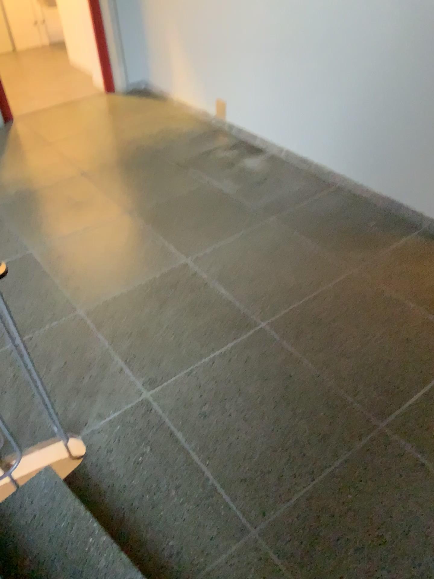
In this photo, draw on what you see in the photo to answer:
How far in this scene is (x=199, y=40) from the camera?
4016 millimetres

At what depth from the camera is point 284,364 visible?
7.23 ft

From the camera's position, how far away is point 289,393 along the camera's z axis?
6.84 ft

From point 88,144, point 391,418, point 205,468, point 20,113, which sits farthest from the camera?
point 20,113

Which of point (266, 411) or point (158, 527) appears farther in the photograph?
point (266, 411)

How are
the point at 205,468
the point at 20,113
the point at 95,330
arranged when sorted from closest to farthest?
the point at 205,468, the point at 95,330, the point at 20,113

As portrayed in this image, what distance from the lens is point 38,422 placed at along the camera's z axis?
2.09 metres

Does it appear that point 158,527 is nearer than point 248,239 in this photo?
Yes

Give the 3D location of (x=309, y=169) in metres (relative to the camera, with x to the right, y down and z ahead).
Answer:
(0.69, -0.83, 3.52)

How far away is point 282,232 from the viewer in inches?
118

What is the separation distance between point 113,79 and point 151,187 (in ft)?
6.66

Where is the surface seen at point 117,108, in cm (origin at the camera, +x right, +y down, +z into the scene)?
(-97, -172, 472)

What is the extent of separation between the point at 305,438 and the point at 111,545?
817 millimetres

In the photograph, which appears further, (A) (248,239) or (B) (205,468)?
(A) (248,239)

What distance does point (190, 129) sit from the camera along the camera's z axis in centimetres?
427

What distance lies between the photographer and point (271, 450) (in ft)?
6.17

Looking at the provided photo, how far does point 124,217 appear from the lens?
3215 millimetres

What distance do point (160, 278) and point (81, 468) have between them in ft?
3.77

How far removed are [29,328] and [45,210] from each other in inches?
46.7

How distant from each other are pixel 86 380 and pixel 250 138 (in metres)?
2.56

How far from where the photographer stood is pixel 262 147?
385 centimetres

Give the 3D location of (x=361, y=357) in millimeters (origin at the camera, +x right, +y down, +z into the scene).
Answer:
(672, 341, 2215)

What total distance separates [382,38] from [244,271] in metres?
1.50
